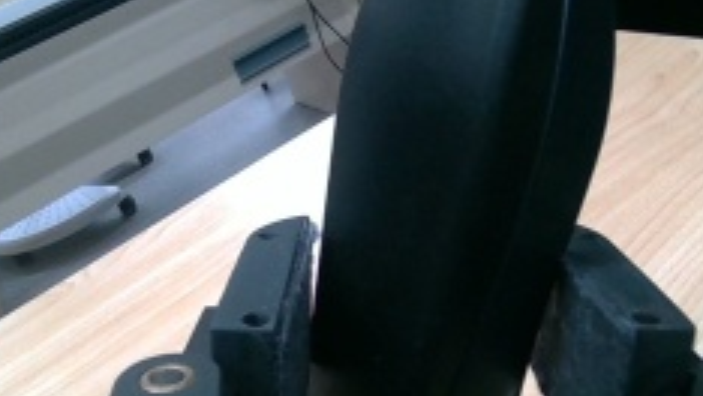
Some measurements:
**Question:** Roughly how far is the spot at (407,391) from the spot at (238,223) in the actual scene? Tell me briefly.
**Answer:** Between the spot at (407,391) and the spot at (238,223), the distance is 45.6 centimetres.

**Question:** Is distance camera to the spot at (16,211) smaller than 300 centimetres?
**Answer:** yep

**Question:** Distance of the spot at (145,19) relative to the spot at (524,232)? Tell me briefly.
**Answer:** The spot at (524,232) and the spot at (145,19) are 151.4 centimetres apart.

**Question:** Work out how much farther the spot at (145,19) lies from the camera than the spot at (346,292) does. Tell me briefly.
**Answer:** The depth of the spot at (145,19) exceeds that of the spot at (346,292) by 137.4 centimetres.

